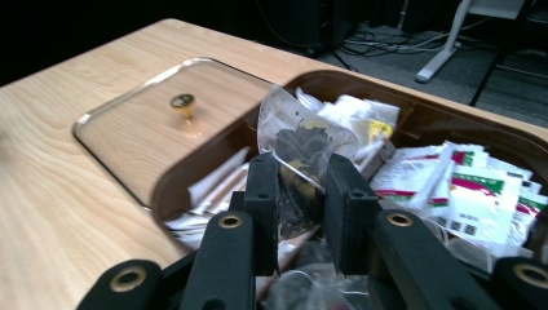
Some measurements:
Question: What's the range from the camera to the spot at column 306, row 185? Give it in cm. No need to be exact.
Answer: 10 cm.

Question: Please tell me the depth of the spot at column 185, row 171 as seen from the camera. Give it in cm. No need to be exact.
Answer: 25 cm.

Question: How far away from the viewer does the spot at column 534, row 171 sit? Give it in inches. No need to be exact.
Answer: 9 in.

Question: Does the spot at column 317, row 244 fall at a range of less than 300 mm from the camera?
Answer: Yes.

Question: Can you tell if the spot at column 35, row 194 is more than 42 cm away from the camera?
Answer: No.

